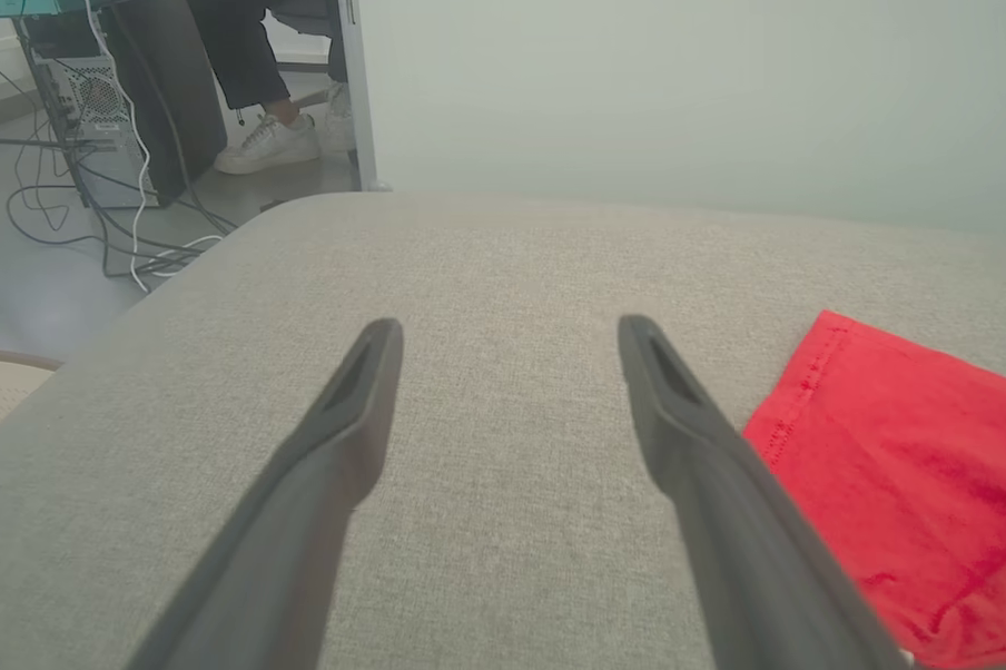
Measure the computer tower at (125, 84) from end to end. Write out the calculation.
Actual span ≈ 44.1 cm
Opposite edges: (99, 10), (168, 203)
Span in pixels = sqrt((168 - 99)^2 + (203 - 10)^2) = 205 px
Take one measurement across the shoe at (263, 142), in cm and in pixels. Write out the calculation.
Actual span ≈ 27.5 cm
Opposite edges: (222, 152), (316, 131)
Span in pixels = sqrt((316 - 222)^2 + (152 - 131)^2) = 96 px
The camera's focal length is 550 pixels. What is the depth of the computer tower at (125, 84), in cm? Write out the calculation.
Depth = focal length * actual span / span in pixels = 550 * 44.1 / 205 = 118.3 cm
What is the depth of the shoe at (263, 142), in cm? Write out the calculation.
Depth = focal length * actual span / span in pixels = 550 * 27.5 / 96 = 157.6 cm
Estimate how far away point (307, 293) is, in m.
0.361
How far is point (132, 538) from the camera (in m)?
0.219
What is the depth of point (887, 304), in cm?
34.6
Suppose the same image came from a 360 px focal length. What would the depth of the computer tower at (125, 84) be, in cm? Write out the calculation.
Depth = focal length * actual span / span in pixels = 360 * 44.1 / 205 = 77.4 cm
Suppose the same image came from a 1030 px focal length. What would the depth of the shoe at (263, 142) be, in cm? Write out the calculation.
Depth = focal length * actual span / span in pixels = 1030 * 27.5 / 96 = 295.1 cm
